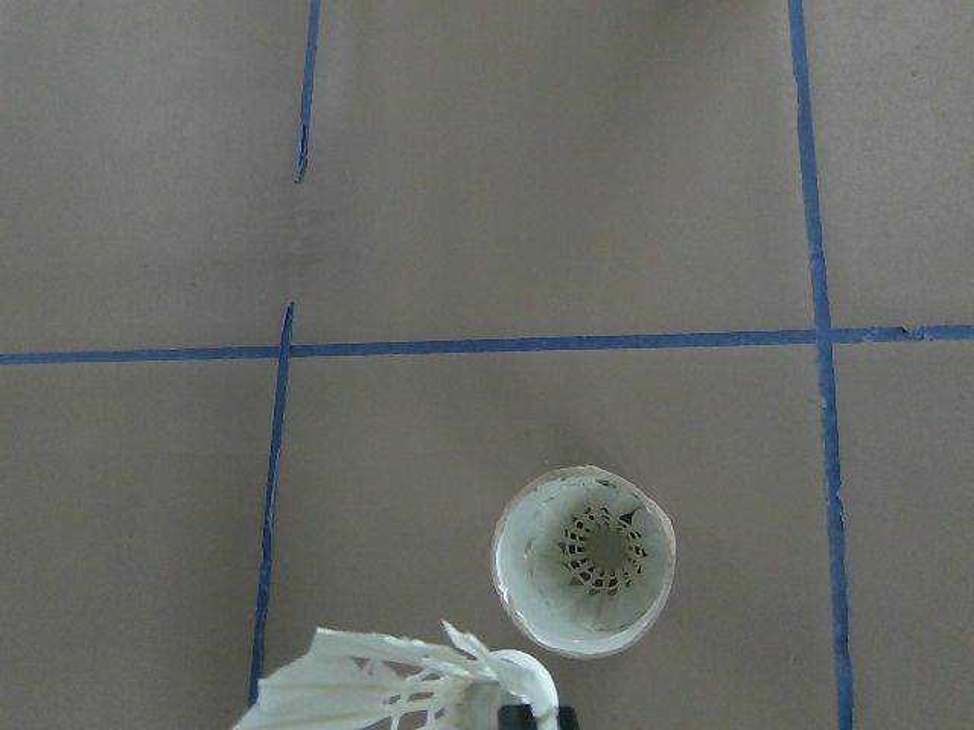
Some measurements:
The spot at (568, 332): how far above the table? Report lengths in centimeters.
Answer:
approximately 0.0 centimeters
